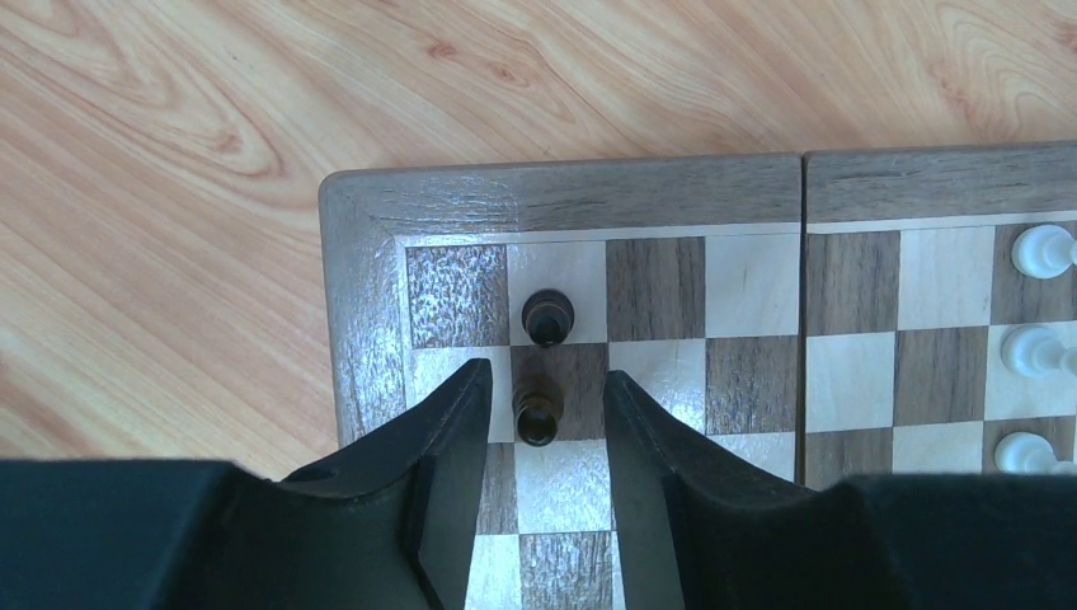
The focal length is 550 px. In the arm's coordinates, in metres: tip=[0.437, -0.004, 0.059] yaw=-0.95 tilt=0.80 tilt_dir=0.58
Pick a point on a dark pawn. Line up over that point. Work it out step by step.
Dark pawn: pixel (548, 308)
Going straight down, the gripper lands at: (544, 367)
Offset right in the image ≈ 0.000 m
Offset up in the image ≈ 0.019 m
Image right, in the arm's axes = (cos(yaw), sin(yaw)) = (cos(-0.95), sin(-0.95)) = (0.582, -0.813)
Image up, in the arm's axes = (-sin(yaw), cos(yaw)) = (0.813, 0.582)
Move = offset right × image right + offset up × image up = 0.000 × (0.582, -0.813) + 0.019 × (0.813, 0.582) = (0.015, 0.011) m
Goal = tip + move = (0.437, -0.004) + (0.015, 0.011) = (0.452, 0.007) m
Distance to move = √(0.015² + 0.011²) = 0.019 m
Lined up to begin with (within 0.02 m)? 0.019 < 0.02, so yes
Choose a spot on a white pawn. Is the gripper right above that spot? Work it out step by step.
White pawn: pixel (1044, 247)
Going straight down, the gripper lands at: (544, 367)
Offset right in the image ≈ 0.144 m
Offset up in the image ≈ 0.040 m
Image right, in the arm's axes = (cos(yaw), sin(yaw)) = (cos(-0.95), sin(-0.95)) = (0.582, -0.813)
Image up, in the arm's axes = (-sin(yaw), cos(yaw)) = (0.813, 0.582)
Move = offset right × image right + offset up × image up = 0.144 × (0.582, -0.813) + 0.040 × (0.813, 0.582) = (0.116, -0.094) m
Goal = tip + move = (0.437, -0.004) + (0.116, -0.094) = (0.553, -0.098) m
Distance to move = √(0.116² + (-0.094)²) = 0.149 m
Lined up (within 0.02 m)? 0.149 ≥ 0.02, so no
